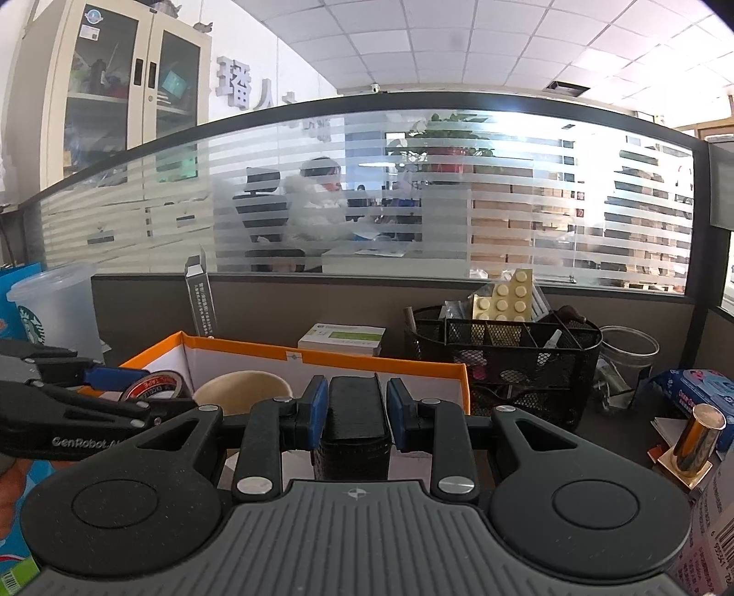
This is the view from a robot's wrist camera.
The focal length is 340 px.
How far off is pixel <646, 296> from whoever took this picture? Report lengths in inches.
12.3 inches
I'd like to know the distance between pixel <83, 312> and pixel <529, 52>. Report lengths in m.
4.045 meters
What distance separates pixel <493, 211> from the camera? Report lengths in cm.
34.6 centimeters
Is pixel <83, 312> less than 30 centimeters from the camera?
No
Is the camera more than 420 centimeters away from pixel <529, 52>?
No
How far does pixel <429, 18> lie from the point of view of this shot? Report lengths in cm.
212.9 centimeters
